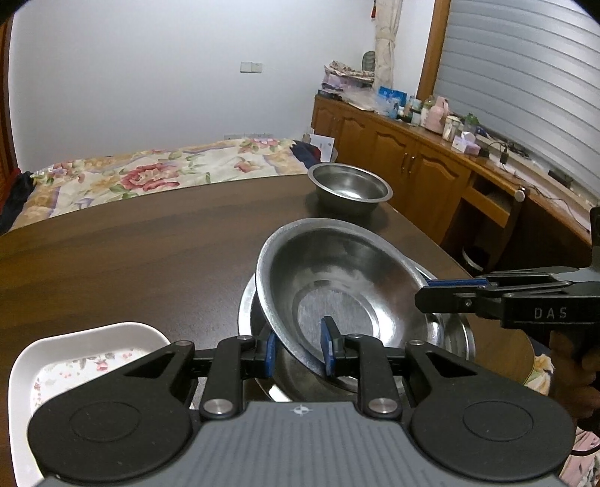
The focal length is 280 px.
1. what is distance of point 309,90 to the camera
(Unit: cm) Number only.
198.1
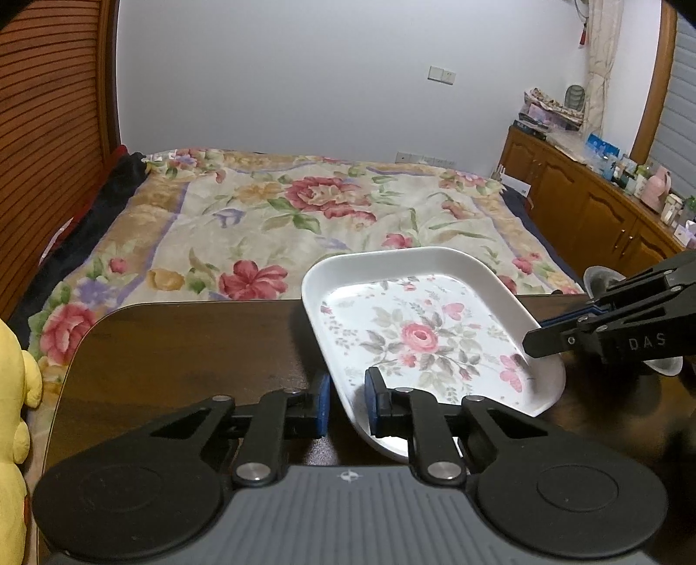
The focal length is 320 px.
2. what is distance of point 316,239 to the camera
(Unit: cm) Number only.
72.6
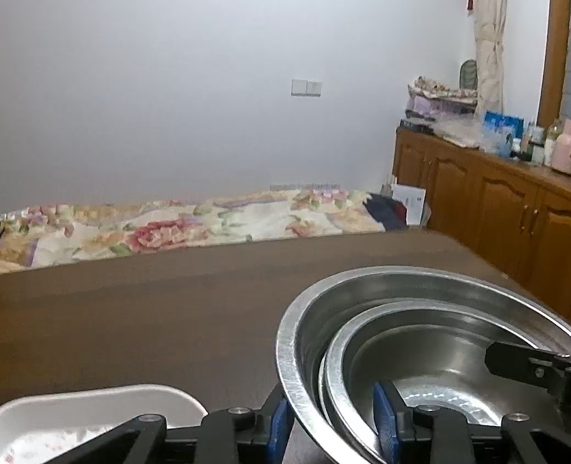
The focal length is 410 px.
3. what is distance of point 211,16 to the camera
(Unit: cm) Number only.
186.0
